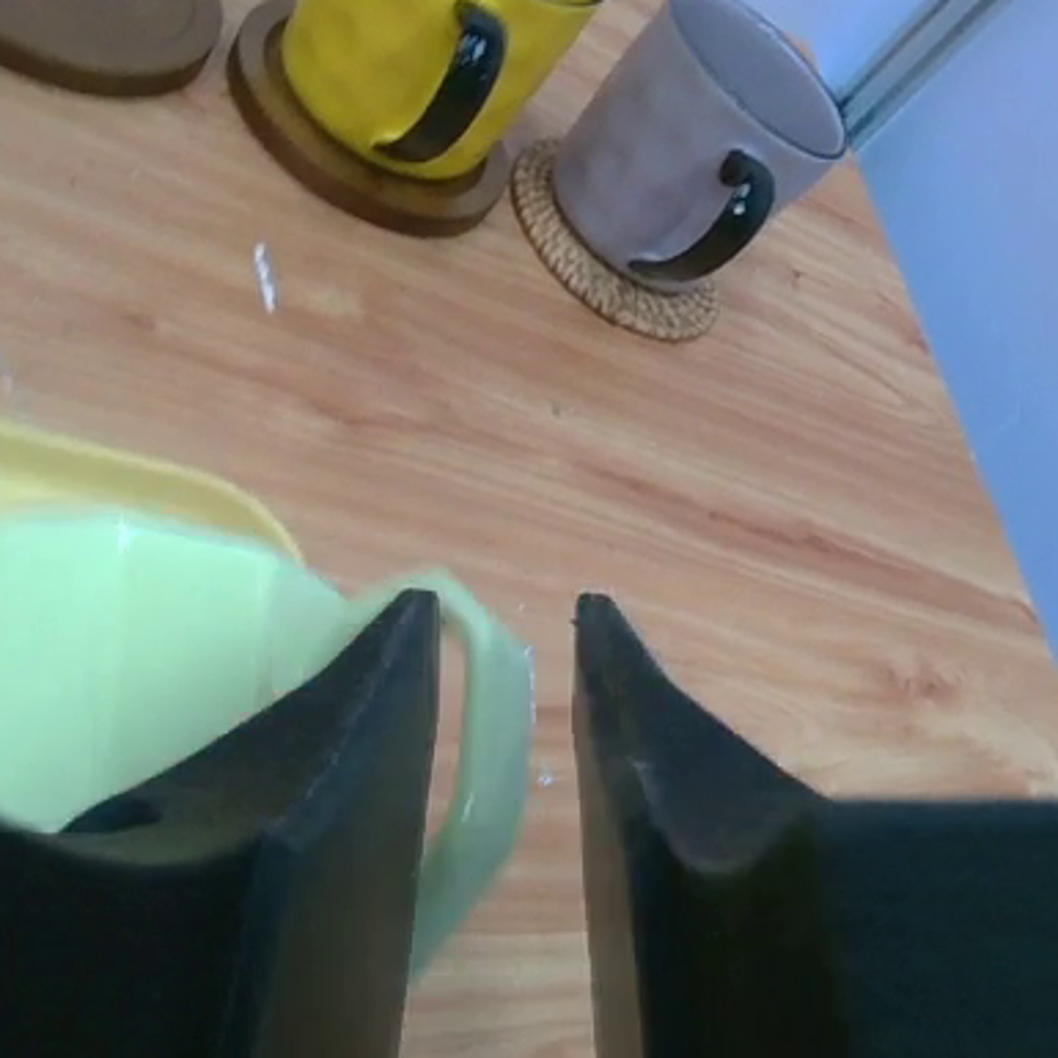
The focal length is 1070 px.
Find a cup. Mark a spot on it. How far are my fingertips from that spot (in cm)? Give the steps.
Where the fingertips would meet: pixel (503, 625), depth ≈ 14.9 cm
Cup: pixel (713, 122), depth ≈ 37.2 cm
Forward = object depth - fingertip depth = 37.2 - 14.9 = 22.3 cm
Right of the fingertips ≈ 6.3 cm
Down from the fingertips ≈ -14.6 cm
Distance = sqrt(forward^2 + right^2 + down^2) = sqrt(22.3^2 + 6.3^2 + (-14.6)^2) = 27.4 cm
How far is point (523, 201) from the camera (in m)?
0.424
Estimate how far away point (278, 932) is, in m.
0.064
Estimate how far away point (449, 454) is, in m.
0.332
